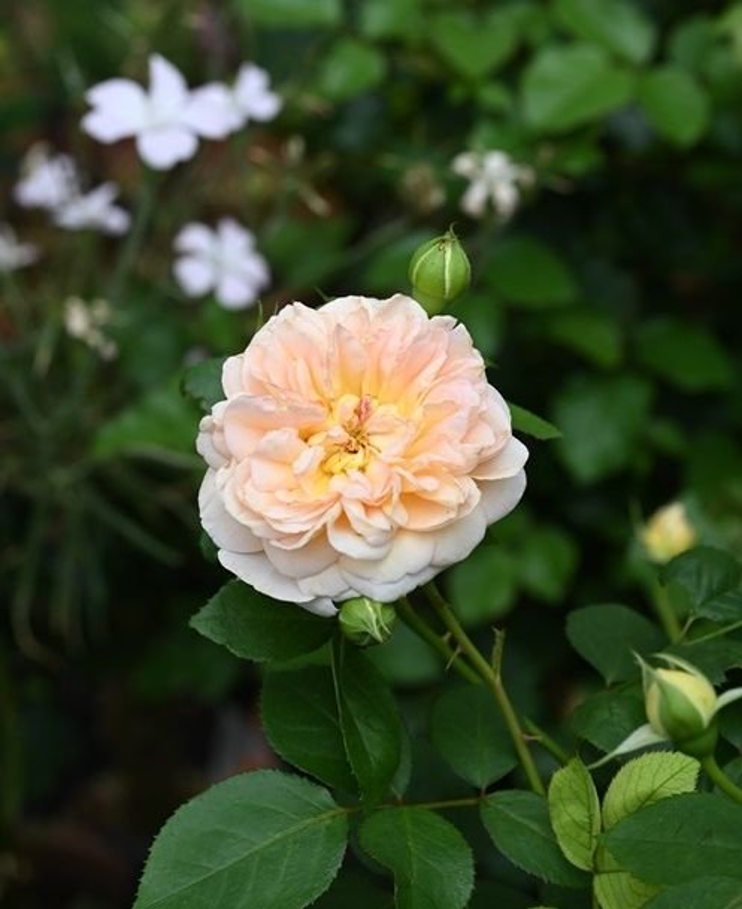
**Question:** Across, is the peach rose bloom bigger than 5 centimetres? (Y/N)
**Answer:** Y

